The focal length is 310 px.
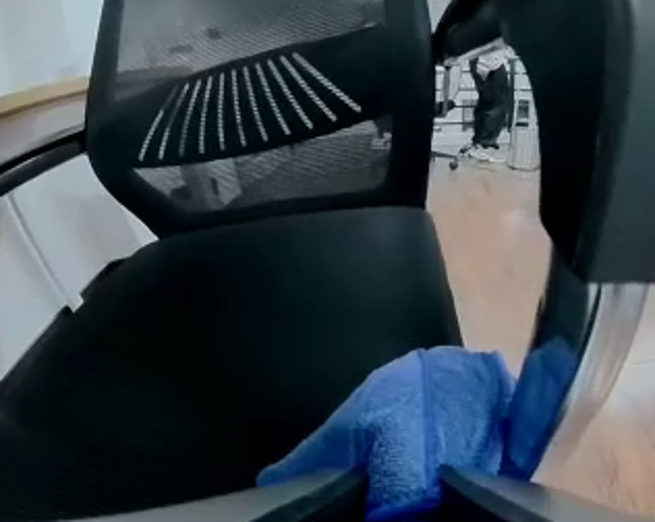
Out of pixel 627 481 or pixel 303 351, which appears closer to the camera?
pixel 303 351

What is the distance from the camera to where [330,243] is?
37.5cm

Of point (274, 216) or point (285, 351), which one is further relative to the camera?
point (274, 216)

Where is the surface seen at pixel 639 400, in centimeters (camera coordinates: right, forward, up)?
(71.4, 44.6, -31.0)

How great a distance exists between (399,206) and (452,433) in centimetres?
36.5

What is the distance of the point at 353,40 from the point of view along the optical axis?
322 mm

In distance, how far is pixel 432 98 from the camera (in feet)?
1.015

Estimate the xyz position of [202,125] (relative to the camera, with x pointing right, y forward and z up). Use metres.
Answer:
(-0.171, 0.418, 0.182)

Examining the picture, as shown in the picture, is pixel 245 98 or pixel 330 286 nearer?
pixel 330 286

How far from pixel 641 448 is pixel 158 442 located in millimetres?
819

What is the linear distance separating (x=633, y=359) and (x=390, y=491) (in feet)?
3.017

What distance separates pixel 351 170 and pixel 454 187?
1.719 m

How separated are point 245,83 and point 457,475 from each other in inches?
17.72

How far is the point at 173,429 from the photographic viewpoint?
0.201 metres

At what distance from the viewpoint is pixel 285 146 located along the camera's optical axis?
0.408m

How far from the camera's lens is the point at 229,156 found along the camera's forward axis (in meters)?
0.433

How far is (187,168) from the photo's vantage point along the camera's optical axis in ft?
1.479

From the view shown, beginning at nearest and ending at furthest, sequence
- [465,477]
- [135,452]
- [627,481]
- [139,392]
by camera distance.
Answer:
1. [465,477]
2. [135,452]
3. [139,392]
4. [627,481]

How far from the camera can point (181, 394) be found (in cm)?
22.9

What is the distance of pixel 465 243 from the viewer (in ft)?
4.125

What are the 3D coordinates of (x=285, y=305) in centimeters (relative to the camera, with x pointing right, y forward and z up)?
(-4.0, 29.4, -4.0)

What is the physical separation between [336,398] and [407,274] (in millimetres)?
144

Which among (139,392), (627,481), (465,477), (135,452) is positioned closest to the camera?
(465,477)
